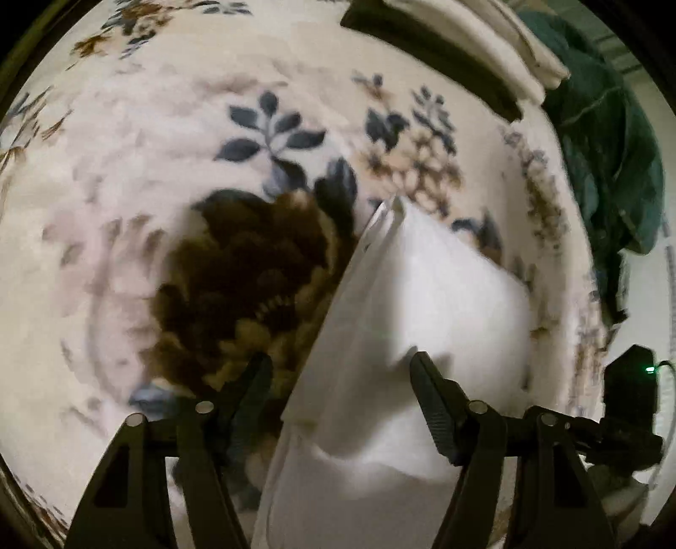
Prompt: What distance is the floral blanket at (169, 148) from the camera at (millimeters)?
Response: It's roughly 113 millimeters from the lens.

Prompt: what is distance of the point at (206, 278) to the camera
Report lengths in millimeters.
Response: 120 millimeters from the camera.

Prompt: Is the point at (410, 90) less than 110 millimeters from the camera? Write 1 for yes and 0 for no.
Response: 0

Prompt: Is the gap between the camera and the point at (186, 371) smaller than 300 millimeters? Write 1 for yes and 0 for no.
Response: 1

Prompt: Along the viewing direction, how far away is the point at (213, 296) (millimeters)?
Response: Roughly 121 millimeters from the viewpoint.

Prompt: If I drew a straight line from the point at (213, 296) to the floral blanket at (169, 148), how long would it be (millimeters)?
Response: ~94 millimeters

Prompt: Let me know the depth of the point at (254, 486). Report lengths in millimeters.
Response: I'd estimate 120 millimeters.

